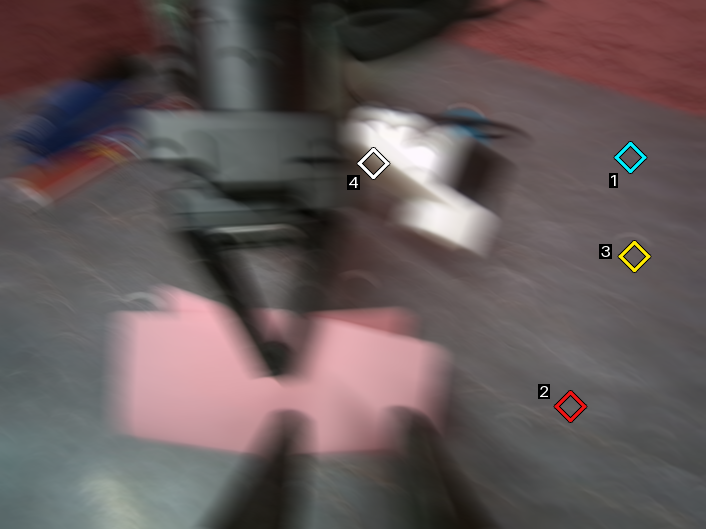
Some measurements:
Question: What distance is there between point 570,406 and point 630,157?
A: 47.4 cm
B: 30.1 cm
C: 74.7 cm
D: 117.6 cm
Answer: B

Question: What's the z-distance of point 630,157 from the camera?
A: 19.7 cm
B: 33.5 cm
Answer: B

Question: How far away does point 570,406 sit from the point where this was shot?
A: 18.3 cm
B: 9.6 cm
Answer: A

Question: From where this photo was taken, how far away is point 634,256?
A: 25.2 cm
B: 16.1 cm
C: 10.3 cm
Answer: A

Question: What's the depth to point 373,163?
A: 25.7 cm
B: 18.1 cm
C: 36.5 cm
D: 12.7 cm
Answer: D

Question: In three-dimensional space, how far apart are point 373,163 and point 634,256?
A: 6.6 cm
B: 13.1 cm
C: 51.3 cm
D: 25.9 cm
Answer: D

